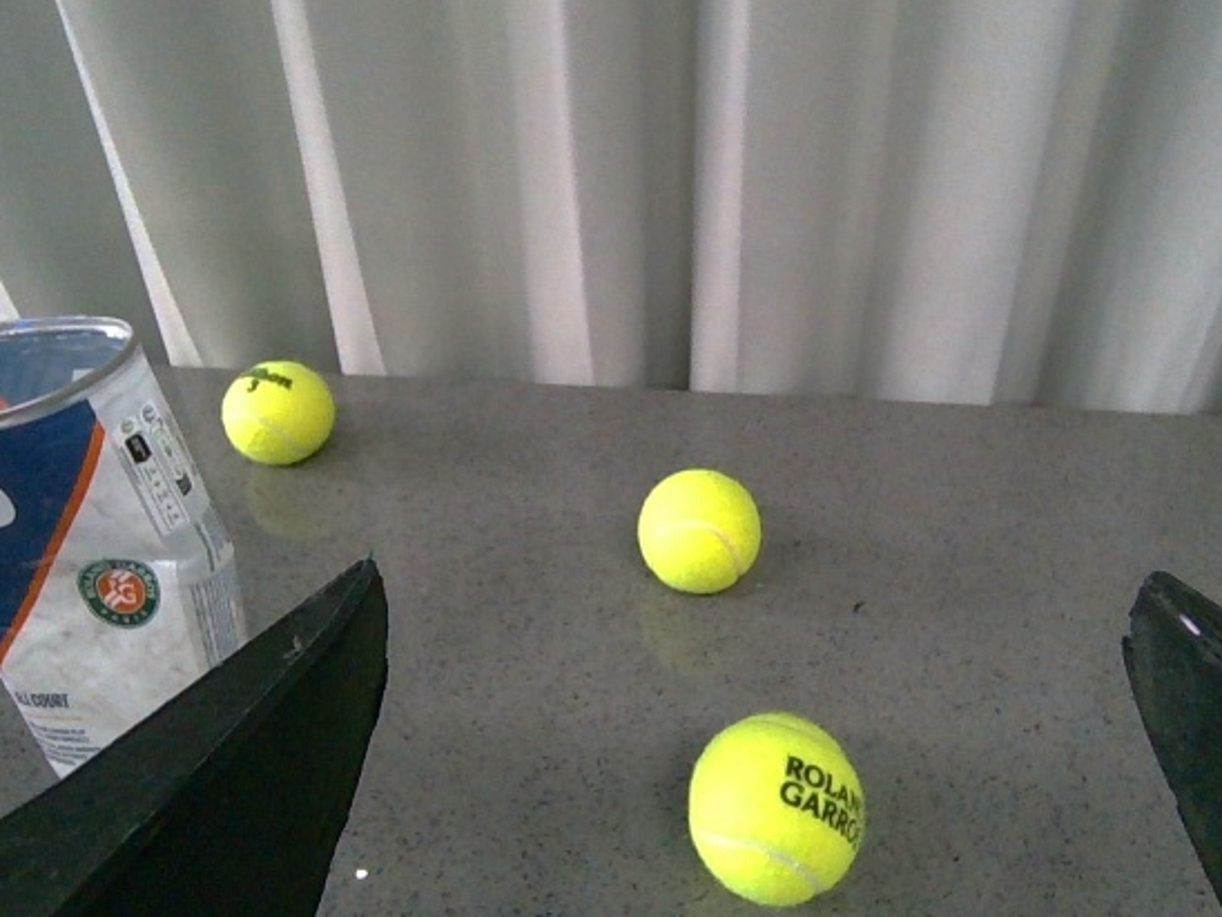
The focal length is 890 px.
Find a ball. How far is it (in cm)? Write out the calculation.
Position in the image: (777, 808)
Edges: (687, 809), (864, 809)
Size in the image = 864 - 687 = 177 px
Real size ~ 6.5 cm
Distance from the camera = focal length * real size / size in the image = 890 * 6.5 / 177 = 32.7 cm
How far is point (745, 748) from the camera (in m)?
0.329
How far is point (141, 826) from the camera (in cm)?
6.1
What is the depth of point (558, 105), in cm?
58.6
